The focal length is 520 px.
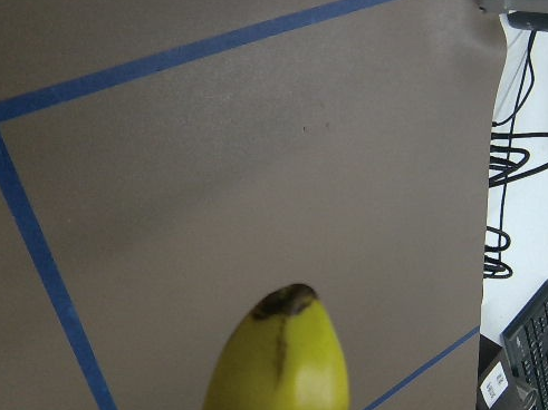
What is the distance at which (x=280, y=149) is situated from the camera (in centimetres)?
35.9

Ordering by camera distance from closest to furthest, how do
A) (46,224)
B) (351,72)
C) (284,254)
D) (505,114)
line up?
(46,224) → (351,72) → (284,254) → (505,114)

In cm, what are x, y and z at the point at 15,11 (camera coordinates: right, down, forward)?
(-12.2, -9.2, 24.1)

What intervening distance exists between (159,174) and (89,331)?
108 mm

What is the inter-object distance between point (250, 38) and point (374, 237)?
8.46 inches

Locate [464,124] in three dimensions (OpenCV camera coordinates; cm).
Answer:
(17.3, -7.3, 46.7)

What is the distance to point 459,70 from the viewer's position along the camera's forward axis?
0.436m

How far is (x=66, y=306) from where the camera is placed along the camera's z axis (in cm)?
31.1

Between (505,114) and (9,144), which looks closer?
(9,144)

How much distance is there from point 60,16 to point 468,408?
0.658 metres

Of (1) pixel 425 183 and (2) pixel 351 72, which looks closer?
(2) pixel 351 72

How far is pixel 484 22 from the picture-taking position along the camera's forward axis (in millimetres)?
430

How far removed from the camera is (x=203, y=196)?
0.337 m

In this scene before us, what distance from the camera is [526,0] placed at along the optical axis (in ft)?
1.275

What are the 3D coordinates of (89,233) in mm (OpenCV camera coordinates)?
(-107, 16, 302)

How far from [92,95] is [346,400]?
0.209m

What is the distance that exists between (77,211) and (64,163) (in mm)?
30

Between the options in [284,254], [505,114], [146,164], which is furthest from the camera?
[505,114]

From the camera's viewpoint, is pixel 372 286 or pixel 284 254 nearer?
pixel 284 254

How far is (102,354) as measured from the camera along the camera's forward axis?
1.105 feet

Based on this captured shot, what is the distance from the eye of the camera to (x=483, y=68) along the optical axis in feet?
1.482

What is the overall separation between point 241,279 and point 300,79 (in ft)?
0.490

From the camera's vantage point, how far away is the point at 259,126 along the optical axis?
343 millimetres
